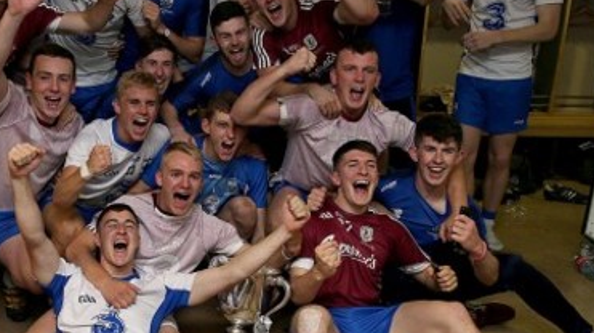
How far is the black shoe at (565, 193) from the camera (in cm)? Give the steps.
Edge pixels: (542, 190), (589, 196)
Physical size across the view: about 30.1 cm
Size in the image = sqrt((589 - 542)^2 + (196 - 190)^2) = 47 px
Focal length: about 620 px
Distance = focal length * physical size / size in the image = 620 * 30.1 / 47 = 397.1 cm
